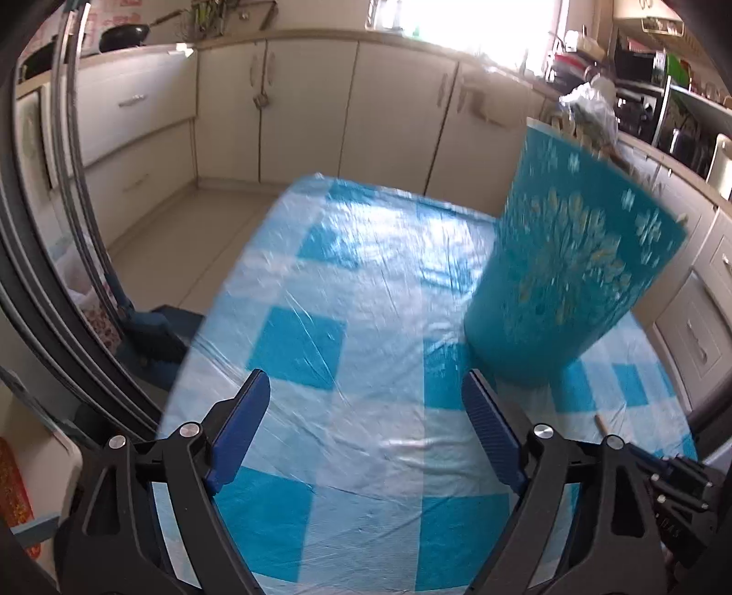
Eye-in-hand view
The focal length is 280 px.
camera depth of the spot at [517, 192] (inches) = 5.4
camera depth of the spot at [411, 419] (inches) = 5.9
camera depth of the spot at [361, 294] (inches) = 8.6
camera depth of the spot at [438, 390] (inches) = 6.6
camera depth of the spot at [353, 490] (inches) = 4.6
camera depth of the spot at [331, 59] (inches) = 29.9
